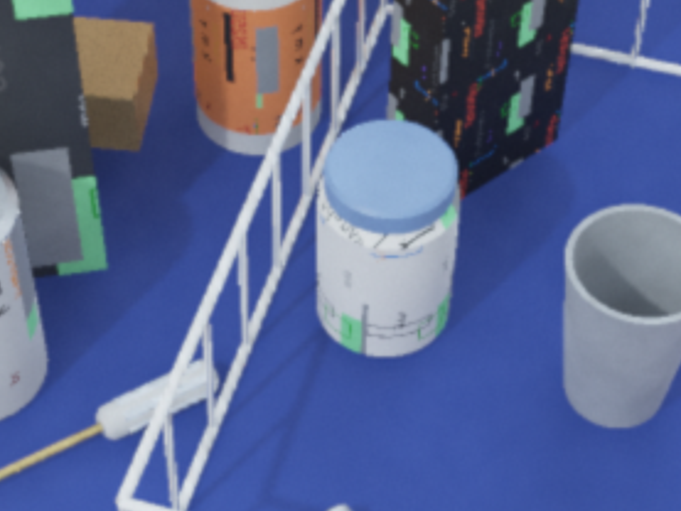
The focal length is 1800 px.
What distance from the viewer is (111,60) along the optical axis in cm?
92.7

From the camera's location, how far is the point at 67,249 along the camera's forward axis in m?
0.87

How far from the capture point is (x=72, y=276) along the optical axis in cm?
88.7

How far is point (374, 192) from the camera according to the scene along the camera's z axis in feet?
2.57

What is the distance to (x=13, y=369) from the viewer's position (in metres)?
0.81

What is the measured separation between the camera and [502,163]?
926 millimetres

